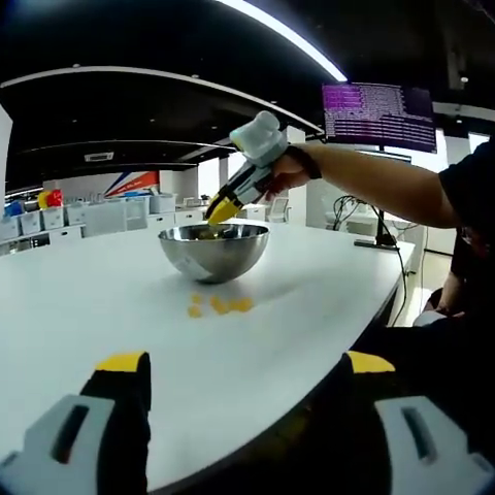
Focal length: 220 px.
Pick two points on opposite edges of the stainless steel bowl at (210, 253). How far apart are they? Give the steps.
Physical size ≈ 15.2 cm
Opposite edges: (166, 253), (261, 253)
Size in pixels = 261 - 166 = 95 px
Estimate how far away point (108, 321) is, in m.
0.241
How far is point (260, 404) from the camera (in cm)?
13.8
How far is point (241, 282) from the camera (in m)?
0.392
